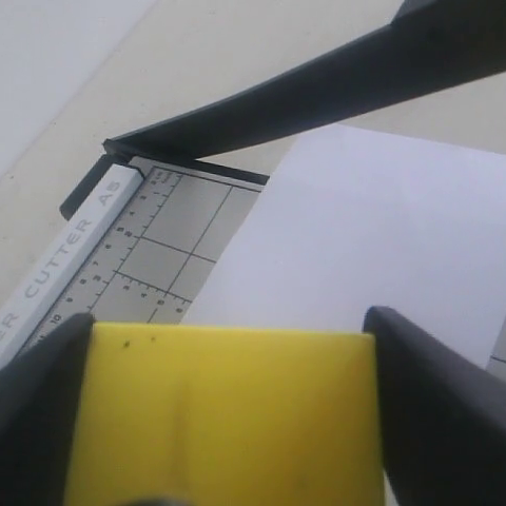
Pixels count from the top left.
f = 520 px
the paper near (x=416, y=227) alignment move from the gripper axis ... right by 70 mm, up by 2 mm
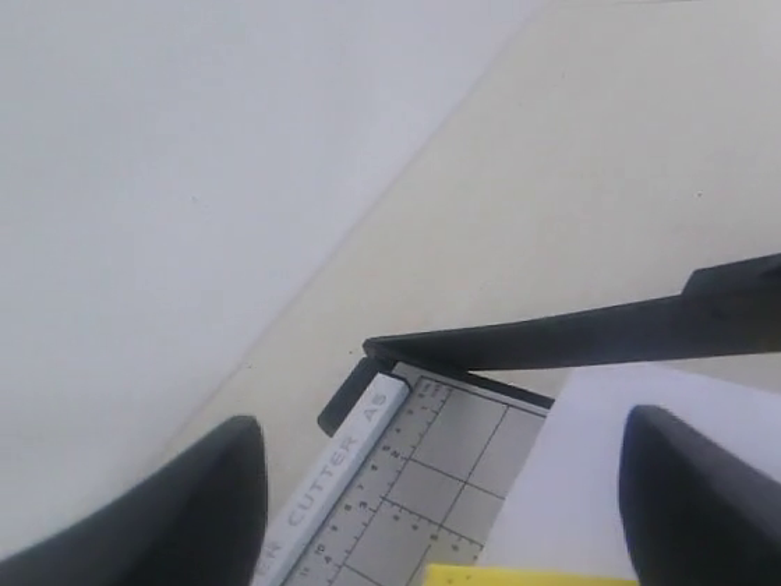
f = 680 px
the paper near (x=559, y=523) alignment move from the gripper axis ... right by 42 mm, down by 97 mm
